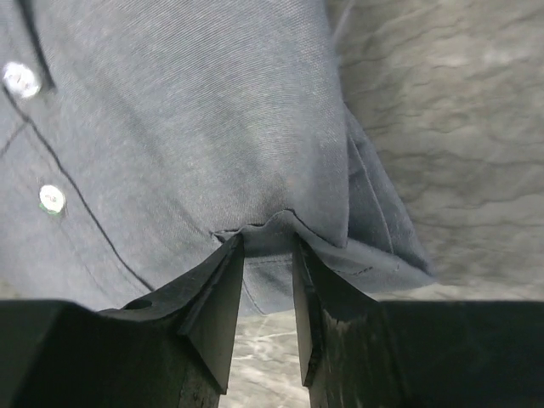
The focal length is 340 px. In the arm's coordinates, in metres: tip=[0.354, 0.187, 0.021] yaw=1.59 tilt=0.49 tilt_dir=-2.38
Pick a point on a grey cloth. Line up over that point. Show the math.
Grey cloth: pixel (189, 123)
Spot straight below the gripper: (266, 243)
Error right in the picture ≈ -0.033 m
Error up in the picture ≈ 0.051 m
Picture right, in the arm's axes = (cos(yaw), sin(yaw)) = (cos(1.59), sin(1.59)) = (-0.019, 1.000)
Picture up, in the arm's axes = (-sin(yaw), cos(yaw)) = (-1.000, -0.019)
Move = error right * picture right + error up * picture up = -0.033 * (-0.019, 1.000) + 0.051 * (-1.000, -0.019) = (-0.050, -0.034) m
New position = tip + move = (0.354, 0.187) + (-0.050, -0.034) = (0.304, 0.153) m
Length of the move = sqrt((-0.050)^2 + (-0.034)^2) = 0.060 m
Lined up before moving (within 0.02 m)? 0.060 >= 0.02, so no
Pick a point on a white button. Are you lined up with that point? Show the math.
White button: pixel (52, 197)
Spot straight below the gripper: (266, 243)
Error right in the picture ≈ -0.133 m
Error up in the picture ≈ -0.001 m
Picture right, in the arm's axes = (cos(yaw), sin(yaw)) = (cos(1.59), sin(1.59)) = (-0.019, 1.000)
Picture up, in the arm's axes = (-sin(yaw), cos(yaw)) = (-1.000, -0.019)
Move = error right * picture right + error up * picture up = -0.133 * (-0.019, 1.000) + (-0.001) * (-1.000, -0.019) = (0.004, -0.133) m
New position = tip + move = (0.354, 0.187) + (0.004, -0.133) = (0.358, 0.054) m
Length of the move = sqrt(0.004^2 + (-0.133)^2) = 0.133 m
Lined up (within 0.02 m)? 0.133 >= 0.02, so no
